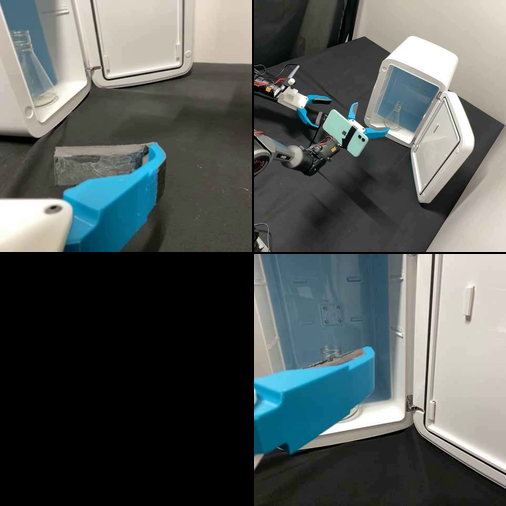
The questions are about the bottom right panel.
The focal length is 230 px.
- camera-to-open door seen at (488, 359) distance: 0.284 metres
- the spot at (410, 451) distance from viewpoint: 0.387 metres
- the spot at (484, 469) camera distance: 0.328 metres
- the flask seen at (331, 352) camera distance: 0.394 metres
- farther from lens, the spot at (348, 325) or the spot at (308, 484): the spot at (348, 325)
